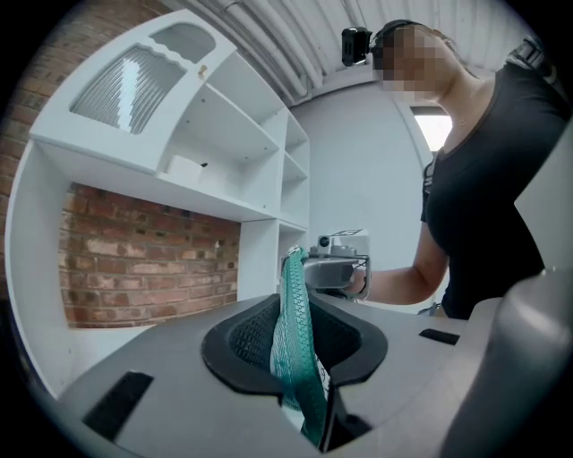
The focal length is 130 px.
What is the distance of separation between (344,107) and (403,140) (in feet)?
2.114

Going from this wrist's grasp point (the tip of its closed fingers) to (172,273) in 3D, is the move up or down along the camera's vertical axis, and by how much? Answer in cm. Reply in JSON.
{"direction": "down", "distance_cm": 12.9}

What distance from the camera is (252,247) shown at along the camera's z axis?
57.2 centimetres

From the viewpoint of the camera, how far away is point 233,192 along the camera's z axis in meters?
0.620

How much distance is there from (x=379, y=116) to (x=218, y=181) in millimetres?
1301

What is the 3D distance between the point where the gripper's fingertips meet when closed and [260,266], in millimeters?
456

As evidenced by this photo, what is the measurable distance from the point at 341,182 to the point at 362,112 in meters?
0.731

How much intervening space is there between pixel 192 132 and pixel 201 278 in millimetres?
632

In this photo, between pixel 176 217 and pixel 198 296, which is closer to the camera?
pixel 176 217

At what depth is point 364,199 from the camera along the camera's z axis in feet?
2.698

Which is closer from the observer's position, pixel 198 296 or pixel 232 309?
pixel 232 309

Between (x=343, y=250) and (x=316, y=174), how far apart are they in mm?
945

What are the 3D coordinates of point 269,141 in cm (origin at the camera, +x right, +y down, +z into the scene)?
(-8.9, -36.5, 51.5)

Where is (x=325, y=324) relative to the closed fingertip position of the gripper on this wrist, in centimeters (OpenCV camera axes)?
(1.4, 0.9, -3.5)

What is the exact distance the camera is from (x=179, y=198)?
0.309 metres

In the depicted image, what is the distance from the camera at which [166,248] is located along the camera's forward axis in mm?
414

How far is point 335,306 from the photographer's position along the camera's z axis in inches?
3.25

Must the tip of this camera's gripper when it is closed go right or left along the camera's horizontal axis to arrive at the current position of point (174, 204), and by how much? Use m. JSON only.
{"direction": "left", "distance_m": 0.399}

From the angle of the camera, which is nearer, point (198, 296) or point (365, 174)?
point (198, 296)

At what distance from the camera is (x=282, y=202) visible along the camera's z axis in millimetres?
866

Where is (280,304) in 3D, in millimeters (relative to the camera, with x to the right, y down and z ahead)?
(-8, 61, 99)

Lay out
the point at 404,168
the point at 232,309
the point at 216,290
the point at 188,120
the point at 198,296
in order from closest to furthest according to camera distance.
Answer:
the point at 232,309, the point at 188,120, the point at 198,296, the point at 216,290, the point at 404,168

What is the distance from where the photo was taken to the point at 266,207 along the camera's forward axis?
1.779 feet

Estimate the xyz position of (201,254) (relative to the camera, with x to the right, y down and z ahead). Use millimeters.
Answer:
(-402, 122, 541)

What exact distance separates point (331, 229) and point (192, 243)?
80.5cm

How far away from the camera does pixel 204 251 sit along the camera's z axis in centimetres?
55.4

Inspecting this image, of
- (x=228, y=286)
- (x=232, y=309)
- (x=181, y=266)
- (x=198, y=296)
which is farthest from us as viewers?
(x=228, y=286)
